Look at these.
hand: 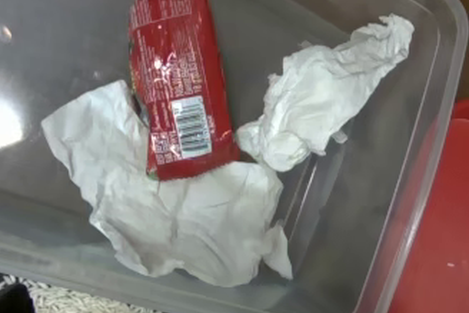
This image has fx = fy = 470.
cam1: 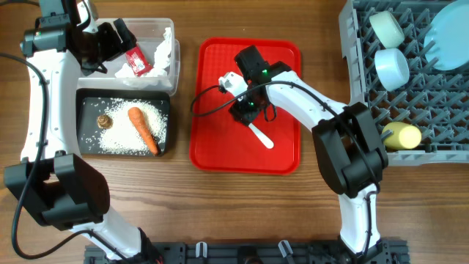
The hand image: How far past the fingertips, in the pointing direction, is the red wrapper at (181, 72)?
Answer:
0.170 metres
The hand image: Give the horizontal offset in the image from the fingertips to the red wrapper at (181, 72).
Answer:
left by 0.044 metres
